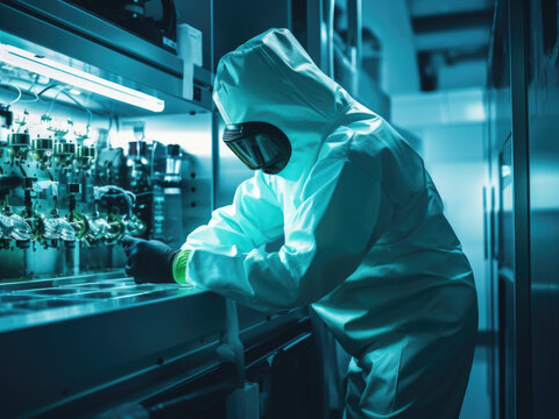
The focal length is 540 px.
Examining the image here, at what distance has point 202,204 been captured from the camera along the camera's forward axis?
1.88m

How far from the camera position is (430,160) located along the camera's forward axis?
183 inches

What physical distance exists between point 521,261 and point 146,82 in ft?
3.79

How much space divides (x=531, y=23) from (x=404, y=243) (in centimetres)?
70

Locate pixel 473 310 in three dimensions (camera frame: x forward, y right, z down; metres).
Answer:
(1.49, 0.53, 0.28)

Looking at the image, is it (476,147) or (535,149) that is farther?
(476,147)

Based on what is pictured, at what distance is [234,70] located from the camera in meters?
1.38

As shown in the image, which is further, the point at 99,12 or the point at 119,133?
the point at 119,133

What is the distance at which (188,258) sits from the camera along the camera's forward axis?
1.33 m

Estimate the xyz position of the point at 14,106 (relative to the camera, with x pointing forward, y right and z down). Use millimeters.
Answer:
(1547, -767, -298)

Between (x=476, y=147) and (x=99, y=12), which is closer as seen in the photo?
(x=99, y=12)

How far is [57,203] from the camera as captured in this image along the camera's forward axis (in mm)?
1617

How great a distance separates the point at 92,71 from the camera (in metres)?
1.35

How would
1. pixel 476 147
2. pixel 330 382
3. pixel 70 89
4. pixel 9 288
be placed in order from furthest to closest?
pixel 476 147 → pixel 330 382 → pixel 70 89 → pixel 9 288

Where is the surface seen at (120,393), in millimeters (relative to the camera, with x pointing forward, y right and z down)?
(1091, -323, 375)

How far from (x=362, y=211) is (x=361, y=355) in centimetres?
50

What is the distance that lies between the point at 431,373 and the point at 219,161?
0.99m

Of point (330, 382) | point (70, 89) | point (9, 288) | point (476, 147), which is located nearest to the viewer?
point (9, 288)

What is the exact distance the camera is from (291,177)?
4.74 ft

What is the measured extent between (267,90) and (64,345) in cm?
78

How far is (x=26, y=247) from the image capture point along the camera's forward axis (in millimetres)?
1470

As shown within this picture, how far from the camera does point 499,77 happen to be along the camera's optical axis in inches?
96.8

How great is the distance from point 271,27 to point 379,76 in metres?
2.70
